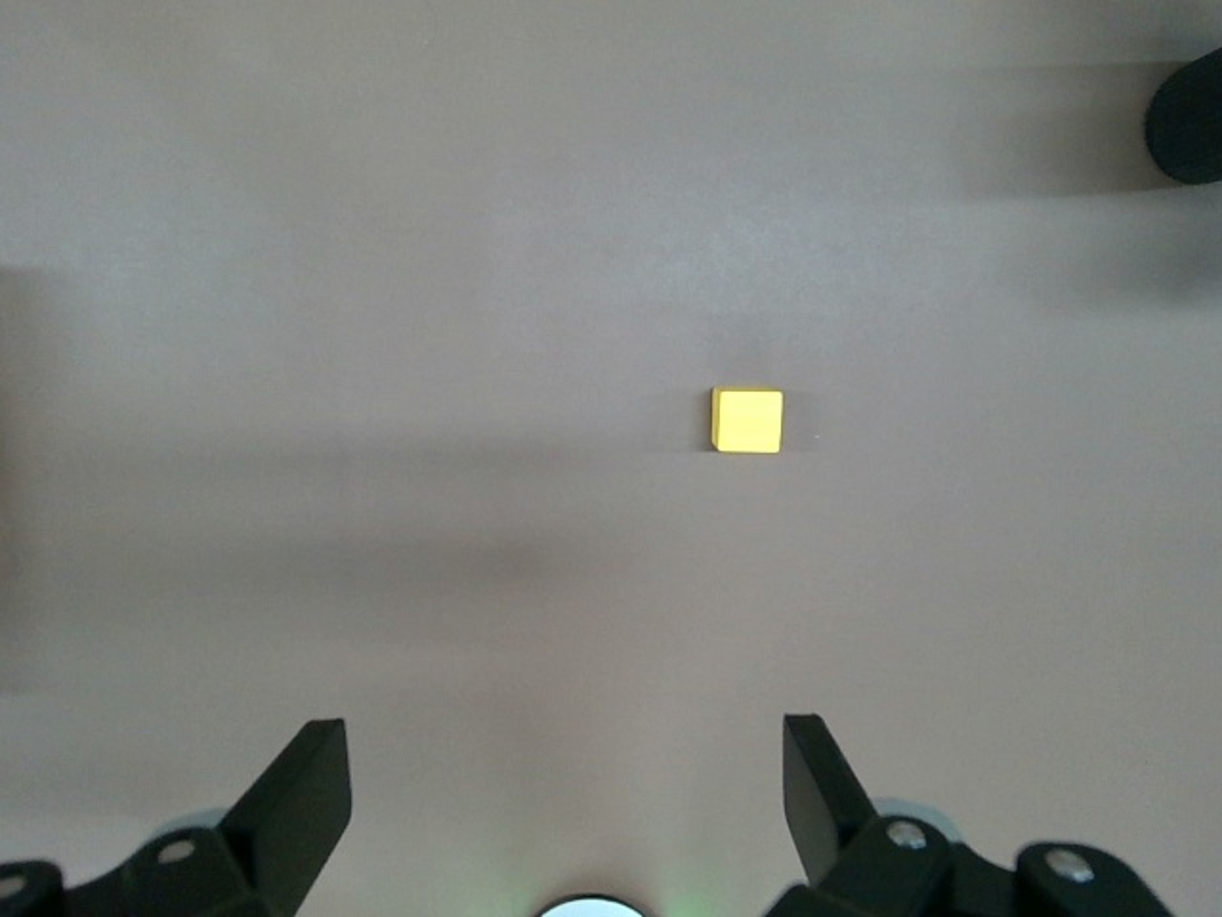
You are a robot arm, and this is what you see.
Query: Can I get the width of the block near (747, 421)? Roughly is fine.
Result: 6 cm
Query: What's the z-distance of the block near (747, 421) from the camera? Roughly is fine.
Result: 60 cm
